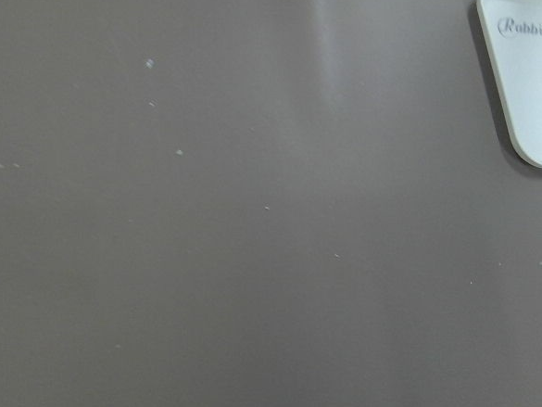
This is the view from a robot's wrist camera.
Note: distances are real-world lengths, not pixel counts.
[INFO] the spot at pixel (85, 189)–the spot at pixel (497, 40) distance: 0.428 metres.
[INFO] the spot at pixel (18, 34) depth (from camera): 0.327 metres.
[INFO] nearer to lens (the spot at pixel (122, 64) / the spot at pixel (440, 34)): The spot at pixel (122, 64).
